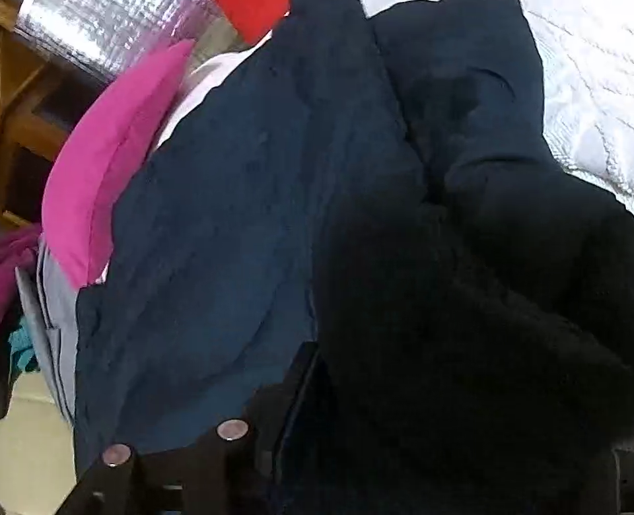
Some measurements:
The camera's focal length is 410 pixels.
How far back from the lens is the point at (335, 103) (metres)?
About 0.170 m from the camera.

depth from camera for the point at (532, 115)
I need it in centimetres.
Close to 11.7 cm.

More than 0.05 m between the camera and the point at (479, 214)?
Yep

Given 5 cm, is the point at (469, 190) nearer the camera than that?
Nope

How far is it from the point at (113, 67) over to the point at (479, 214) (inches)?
roughly 43.4 in

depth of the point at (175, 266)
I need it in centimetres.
I'd say 23.5 cm.

